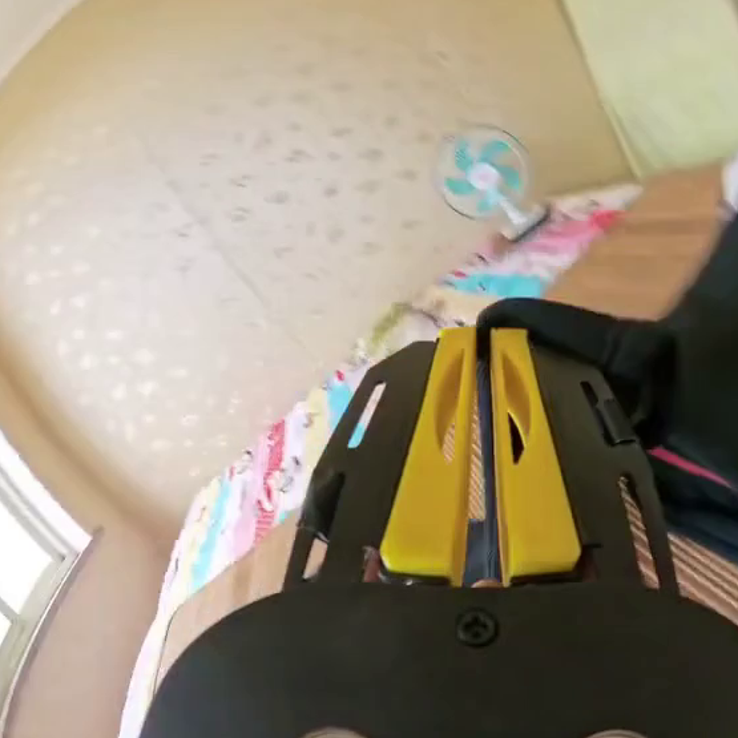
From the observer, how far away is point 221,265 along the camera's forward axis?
1541 mm

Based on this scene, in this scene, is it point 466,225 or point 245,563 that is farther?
point 466,225

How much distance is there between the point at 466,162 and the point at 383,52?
0.72m

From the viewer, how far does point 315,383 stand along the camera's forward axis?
170.9cm

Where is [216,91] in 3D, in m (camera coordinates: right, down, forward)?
(-0.750, -1.147, 1.320)

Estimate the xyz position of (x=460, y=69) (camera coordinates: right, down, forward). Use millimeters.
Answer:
(330, -1369, 1337)

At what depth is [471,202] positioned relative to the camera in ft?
4.28

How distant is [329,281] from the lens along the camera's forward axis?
158.9 centimetres

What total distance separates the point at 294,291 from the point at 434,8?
1.48m

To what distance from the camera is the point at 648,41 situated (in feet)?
3.23

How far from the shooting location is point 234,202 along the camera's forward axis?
1.47m

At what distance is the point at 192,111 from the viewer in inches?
52.63

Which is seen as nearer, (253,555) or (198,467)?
(253,555)

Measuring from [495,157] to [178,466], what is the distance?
6.473ft

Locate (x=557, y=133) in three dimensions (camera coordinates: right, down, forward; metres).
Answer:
(0.867, -1.175, 1.437)

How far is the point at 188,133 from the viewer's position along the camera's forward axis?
1.37 metres

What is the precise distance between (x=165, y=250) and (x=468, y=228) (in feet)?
4.42

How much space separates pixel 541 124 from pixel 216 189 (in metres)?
1.53

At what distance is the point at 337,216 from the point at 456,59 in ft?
3.06

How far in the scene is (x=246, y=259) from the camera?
60.76 inches
